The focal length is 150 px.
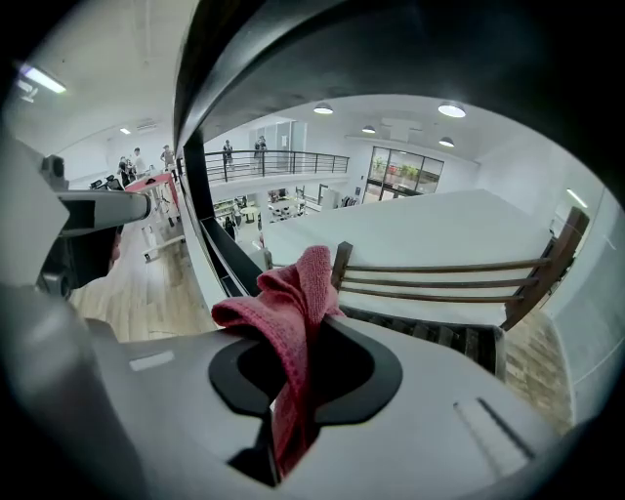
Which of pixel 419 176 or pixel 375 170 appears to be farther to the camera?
pixel 375 170

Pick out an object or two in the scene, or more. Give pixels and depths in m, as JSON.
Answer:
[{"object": "red cloth", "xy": [293, 294], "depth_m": 0.095}]

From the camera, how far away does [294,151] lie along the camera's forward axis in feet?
14.870

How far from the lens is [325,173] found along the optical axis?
19.427 ft

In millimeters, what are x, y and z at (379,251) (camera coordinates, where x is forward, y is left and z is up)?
(1477, -715, -76)

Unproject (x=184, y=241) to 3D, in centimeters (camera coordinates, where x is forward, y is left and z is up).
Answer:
(133.6, 143.6, 2.9)

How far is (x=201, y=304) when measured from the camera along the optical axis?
81.1cm

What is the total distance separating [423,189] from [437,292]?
5.866 m

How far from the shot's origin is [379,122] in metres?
4.266

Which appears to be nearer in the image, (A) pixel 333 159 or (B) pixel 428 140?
(B) pixel 428 140

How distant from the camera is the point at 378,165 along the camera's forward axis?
5.948 metres

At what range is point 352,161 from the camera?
6397 millimetres

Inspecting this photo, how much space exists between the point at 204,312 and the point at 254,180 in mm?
4008

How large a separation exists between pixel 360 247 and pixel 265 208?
395.3 centimetres

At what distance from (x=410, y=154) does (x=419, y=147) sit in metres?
0.754

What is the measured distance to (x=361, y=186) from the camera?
6576mm

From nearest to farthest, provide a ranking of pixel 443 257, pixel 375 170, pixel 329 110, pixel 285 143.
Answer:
pixel 443 257 < pixel 329 110 < pixel 285 143 < pixel 375 170

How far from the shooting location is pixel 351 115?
452.7cm
